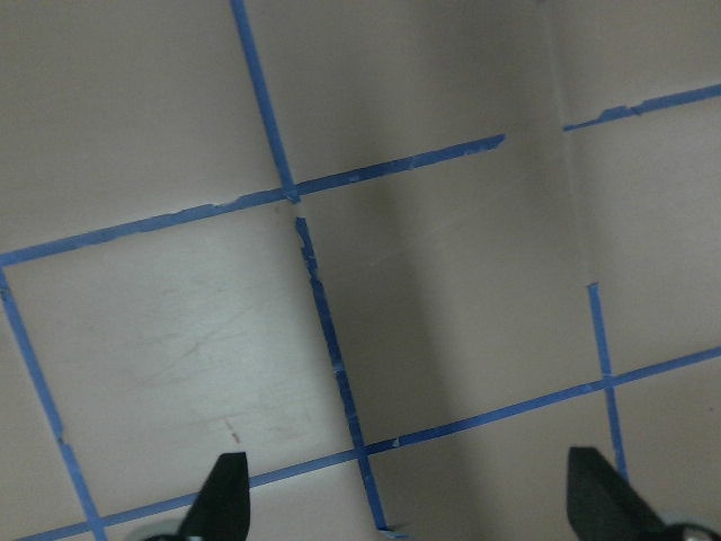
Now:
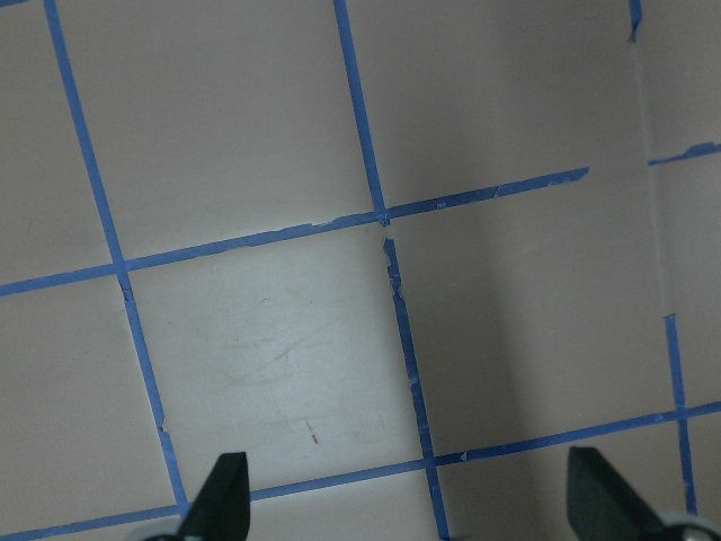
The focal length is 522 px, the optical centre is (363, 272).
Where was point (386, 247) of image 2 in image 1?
[299, 226]
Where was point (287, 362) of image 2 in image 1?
[198, 358]
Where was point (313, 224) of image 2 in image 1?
[214, 205]
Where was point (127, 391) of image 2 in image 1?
[17, 403]
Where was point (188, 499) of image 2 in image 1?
[101, 514]
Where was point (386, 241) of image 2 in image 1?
[298, 220]
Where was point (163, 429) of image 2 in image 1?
[64, 442]
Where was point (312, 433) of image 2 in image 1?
[232, 432]
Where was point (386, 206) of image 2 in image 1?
[295, 182]
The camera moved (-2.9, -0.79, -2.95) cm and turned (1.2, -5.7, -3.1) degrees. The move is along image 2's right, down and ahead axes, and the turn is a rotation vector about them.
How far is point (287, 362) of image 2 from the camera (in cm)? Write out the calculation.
Match in image 1: (198, 358)
Lens distortion: small
With the camera's turn undone = (198, 358) rotated by (-1.2, 5.7, 3.1) degrees = (249, 359)
Shift in x = 249 - 287 = -38 px
Pixels from centre = 249 - 363 = -114 px
Depth = (focal length * move right - pixels from centre * move ahead) / shift = (522 * (-2.9) - (-114) * (-2.95)) / (-38) = (-1513.8 - 336.3) / (-38) = -1850.1 / (-38) = 48.7 cm
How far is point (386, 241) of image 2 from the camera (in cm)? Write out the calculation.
Match in image 1: (298, 220)
Lens distortion: small
With the camera's turn undone = (298, 220) rotated by (-1.2, 5.7, 3.1) degrees = (353, 229)
Shift in x = 353 - 386 = -33 px
Pixels from centre = 353 - 363 = -10 px
Depth = (focal length * move right - pixels from centre * move ahead) / shift = (522 * (-2.9) - (-10) * (-2.95)) / (-33) = (-1513.8 - 29.5) / (-33) = -1543.3 / (-33) = 46.8 cm
